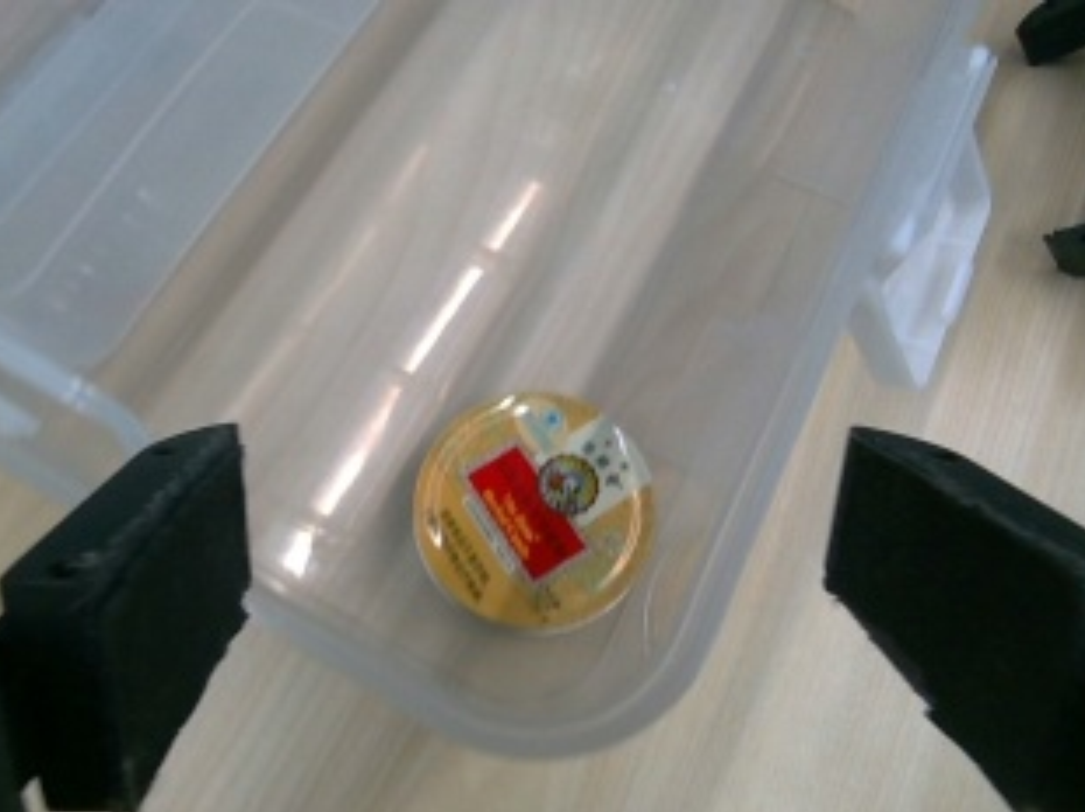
Teleop here, how wide is the round gold tin so I can set the jaws? No need to be exact. Say it as you would aloud.
Seven centimetres.
What's the distance from my viewpoint to the round gold tin? No need to be exact. Say it as you would aloud.
Twenty-two centimetres.
